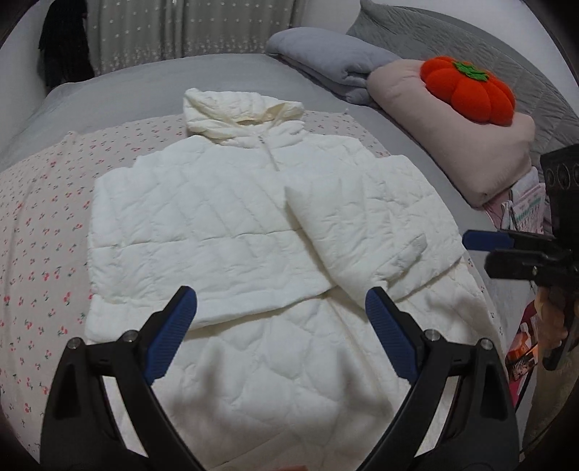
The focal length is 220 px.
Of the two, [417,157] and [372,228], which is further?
[417,157]

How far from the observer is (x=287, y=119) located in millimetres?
419

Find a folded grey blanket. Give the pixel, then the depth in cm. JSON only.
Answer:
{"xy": [336, 61], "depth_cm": 59.7}

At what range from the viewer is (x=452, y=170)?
0.447 metres

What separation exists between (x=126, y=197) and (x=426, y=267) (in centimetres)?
36.3

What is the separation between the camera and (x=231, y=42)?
1550 mm

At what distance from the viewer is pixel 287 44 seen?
0.821m

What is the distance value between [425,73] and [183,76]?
0.861 m

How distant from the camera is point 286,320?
0.188 meters

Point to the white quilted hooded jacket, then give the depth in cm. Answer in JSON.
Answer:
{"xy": [203, 225], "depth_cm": 21.5}

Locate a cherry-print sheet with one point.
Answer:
(39, 217)

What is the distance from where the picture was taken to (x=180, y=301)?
94 mm

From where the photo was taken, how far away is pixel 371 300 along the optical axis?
10.5 cm

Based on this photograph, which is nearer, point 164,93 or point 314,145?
point 314,145

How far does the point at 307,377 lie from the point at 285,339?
4.0 cm

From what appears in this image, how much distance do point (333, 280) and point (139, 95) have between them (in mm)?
735

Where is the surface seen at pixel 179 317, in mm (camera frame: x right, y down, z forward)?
(-47, 40, 90)

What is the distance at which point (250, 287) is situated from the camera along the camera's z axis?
0.188m

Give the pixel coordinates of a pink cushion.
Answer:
(463, 133)

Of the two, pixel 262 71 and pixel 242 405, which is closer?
pixel 242 405

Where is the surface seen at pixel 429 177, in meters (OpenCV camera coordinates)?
(0.353, -0.127, 0.434)

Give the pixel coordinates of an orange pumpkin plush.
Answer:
[466,94]
